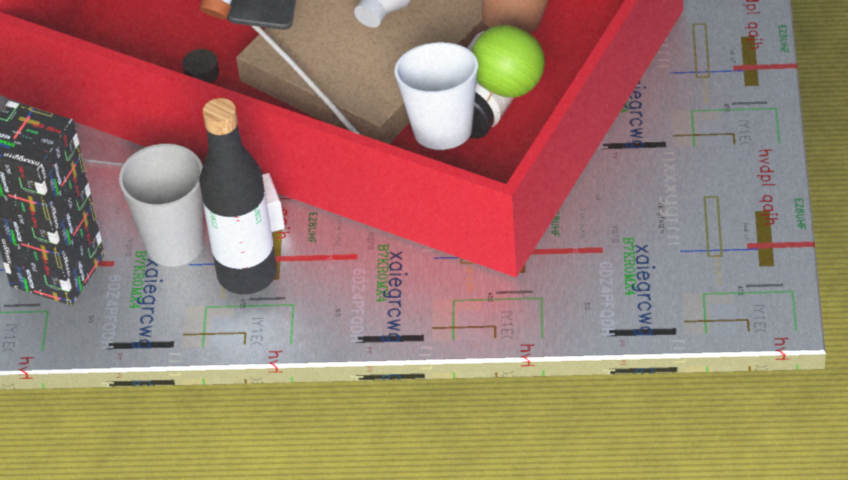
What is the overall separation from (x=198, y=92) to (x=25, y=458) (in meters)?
1.006

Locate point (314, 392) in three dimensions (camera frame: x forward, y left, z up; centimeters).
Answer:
(363.1, 14.3, -19.9)

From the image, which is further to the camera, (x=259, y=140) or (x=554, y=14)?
(x=554, y=14)

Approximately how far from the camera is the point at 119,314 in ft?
8.866

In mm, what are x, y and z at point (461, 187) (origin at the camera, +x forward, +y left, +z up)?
(2635, -36, 50)

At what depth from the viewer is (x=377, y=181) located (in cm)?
269.3

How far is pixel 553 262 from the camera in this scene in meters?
2.711

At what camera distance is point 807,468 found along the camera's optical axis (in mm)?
3504

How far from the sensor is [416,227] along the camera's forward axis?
106.99 inches

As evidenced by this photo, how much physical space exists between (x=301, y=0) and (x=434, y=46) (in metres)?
0.226

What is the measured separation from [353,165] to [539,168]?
0.600ft

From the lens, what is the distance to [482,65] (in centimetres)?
272.6

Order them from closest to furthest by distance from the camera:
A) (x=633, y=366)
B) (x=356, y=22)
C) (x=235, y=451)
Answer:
(x=633, y=366)
(x=356, y=22)
(x=235, y=451)

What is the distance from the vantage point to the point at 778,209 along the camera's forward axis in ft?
8.981

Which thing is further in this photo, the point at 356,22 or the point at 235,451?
the point at 235,451

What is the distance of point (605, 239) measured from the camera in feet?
8.944

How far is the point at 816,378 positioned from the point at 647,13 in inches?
36.57
